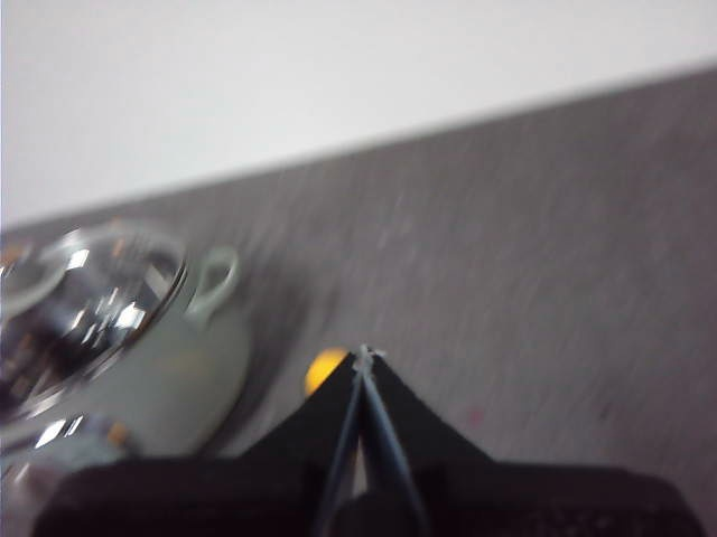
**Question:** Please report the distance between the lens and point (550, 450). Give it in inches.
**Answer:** Approximately 13.5 in.

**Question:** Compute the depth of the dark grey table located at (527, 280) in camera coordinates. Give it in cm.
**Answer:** Approximately 46.5 cm.

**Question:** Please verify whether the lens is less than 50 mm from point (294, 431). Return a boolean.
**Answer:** False

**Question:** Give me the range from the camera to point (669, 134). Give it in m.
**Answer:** Approximately 0.564 m.

